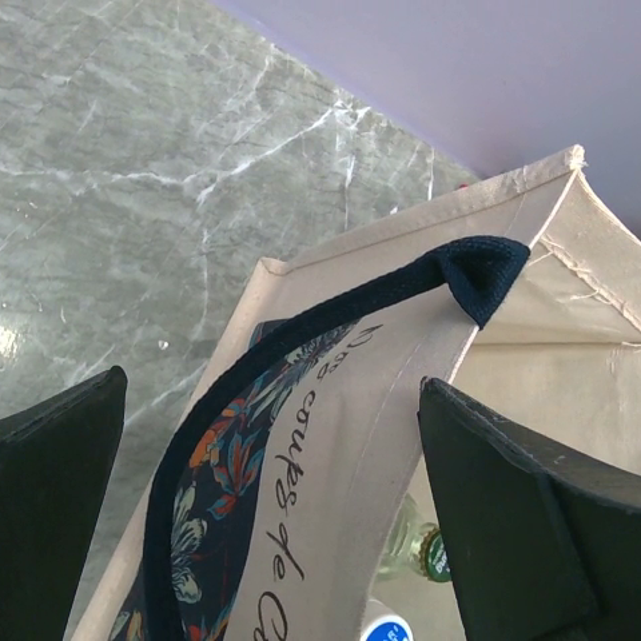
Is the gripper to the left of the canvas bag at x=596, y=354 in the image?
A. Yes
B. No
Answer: A. Yes
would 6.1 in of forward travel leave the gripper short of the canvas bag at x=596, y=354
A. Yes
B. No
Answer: B. No
